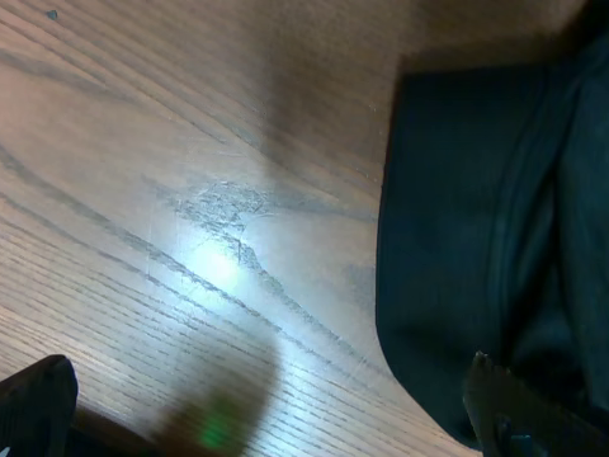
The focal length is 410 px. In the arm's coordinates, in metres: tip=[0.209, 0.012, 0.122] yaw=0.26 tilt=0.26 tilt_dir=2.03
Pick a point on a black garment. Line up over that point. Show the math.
Black garment: at (525, 232)
Where the gripper would land: (282, 241)
Error right in the image ≈ 0.128 m
Error up in the image ≈ 0.008 m
Image right, in the arm's axes = (cos(yaw), sin(yaw)) = (cos(0.26), sin(0.26)) = (0.966, 0.257)
Image up, in the arm's axes = (-sin(yaw), cos(yaw)) = (-0.257, 0.966)
Move = error right × image right + error up × image up = 0.128 × (0.966, 0.257) + 0.008 × (-0.257, 0.966) = (0.122, 0.041) m
Target = tip + move = (0.209, 0.012) + (0.122, 0.041) = (0.331, 0.053) m
Length of the move = √(0.122² + 0.041²) = 0.129 m
Lined up before the move (within 0.02 m)? 0.129 ≥ 0.02, so no
